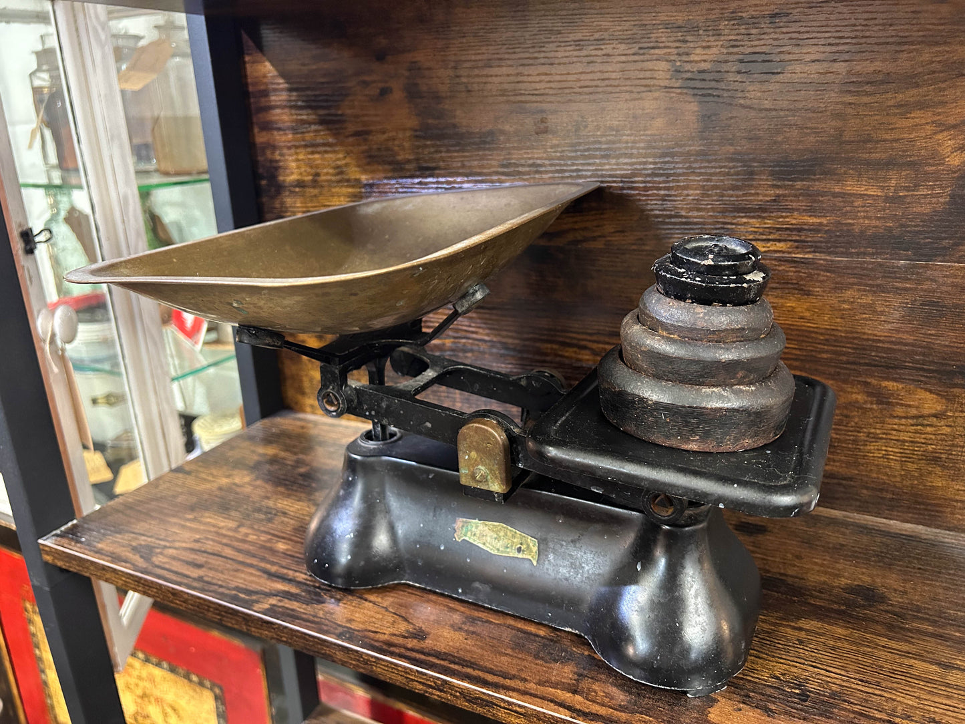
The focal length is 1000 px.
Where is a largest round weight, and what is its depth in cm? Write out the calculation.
Pixel: (695, 407)
Endpoints: (600, 398), (785, 417)
Size in pixels = sqrt((785 - 600)^2 + (417 - 398)^2) = 186 px
True size: about 9.4 cm
Depth = focal length * true size / size in pixels = 1000 * 9.4 / 186 = 50.5 cm
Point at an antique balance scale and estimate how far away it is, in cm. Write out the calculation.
Pixel: (548, 466)
Endpoints: (97, 264), (803, 513)
Size in pixels = sqrt((803 - 97)^2 + (513 - 264)^2) = 749 px
True size: about 40.9 cm
Depth = focal length * true size / size in pixels = 1000 * 40.9 / 749 = 54.6 cm
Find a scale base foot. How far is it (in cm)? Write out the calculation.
Pixel: (544, 561)
Endpoints: (328, 499), (752, 622)
Size in pixels = sqrt((752 - 328)^2 + (622 - 499)^2) = 441 px
True size: about 25.3 cm
Depth = focal length * true size / size in pixels = 1000 * 25.3 / 441 = 57.4 cm
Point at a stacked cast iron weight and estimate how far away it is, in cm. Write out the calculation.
Pixel: (700, 353)
Endpoints: (684, 448), (721, 238)
Size in pixels = sqrt((721 - 684)^2 + (448 - 238)^2) = 213 px
True size: about 10.7 cm
Depth = focal length * true size / size in pixels = 1000 * 10.7 / 213 = 50.2 cm
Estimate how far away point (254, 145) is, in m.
0.81
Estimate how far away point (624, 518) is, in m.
0.56
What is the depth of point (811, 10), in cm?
60.4
